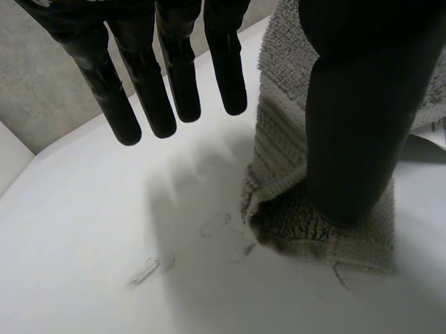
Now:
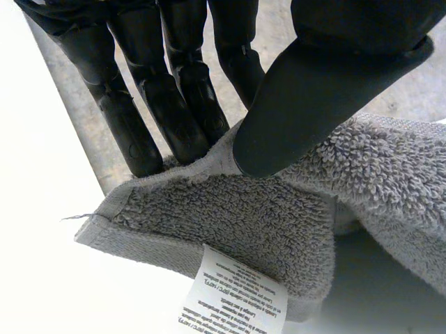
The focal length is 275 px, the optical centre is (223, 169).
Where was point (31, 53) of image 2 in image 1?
out of view
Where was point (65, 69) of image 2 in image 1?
out of view
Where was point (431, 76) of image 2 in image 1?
out of view
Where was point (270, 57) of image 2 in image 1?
out of view
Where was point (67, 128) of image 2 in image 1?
out of view
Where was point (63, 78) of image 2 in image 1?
out of view
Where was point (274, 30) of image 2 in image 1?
out of view
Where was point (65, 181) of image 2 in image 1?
out of view
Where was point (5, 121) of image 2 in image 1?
out of view
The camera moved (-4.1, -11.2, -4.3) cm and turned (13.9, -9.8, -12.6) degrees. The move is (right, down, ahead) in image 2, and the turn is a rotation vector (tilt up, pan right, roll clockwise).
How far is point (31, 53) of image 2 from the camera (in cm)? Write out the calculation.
In image 1: out of view, so can't triangulate
Depth ≈ 59.9 cm
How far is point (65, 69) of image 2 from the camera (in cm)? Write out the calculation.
In image 1: out of view, so can't triangulate
Depth ≈ 63.5 cm
